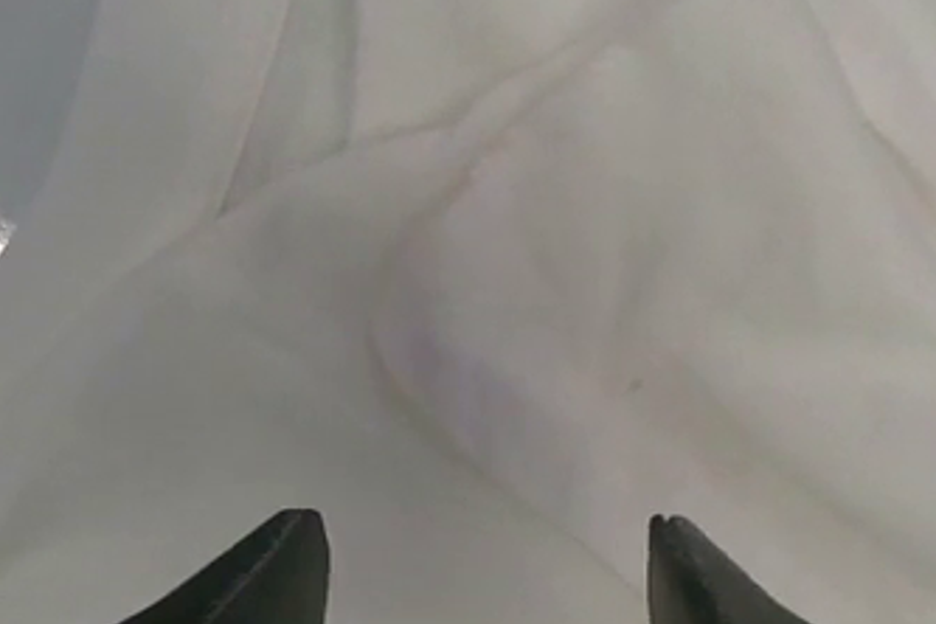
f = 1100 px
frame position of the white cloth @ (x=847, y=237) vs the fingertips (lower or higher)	Higher
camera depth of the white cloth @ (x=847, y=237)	199mm
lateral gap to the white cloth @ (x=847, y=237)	Right 64mm
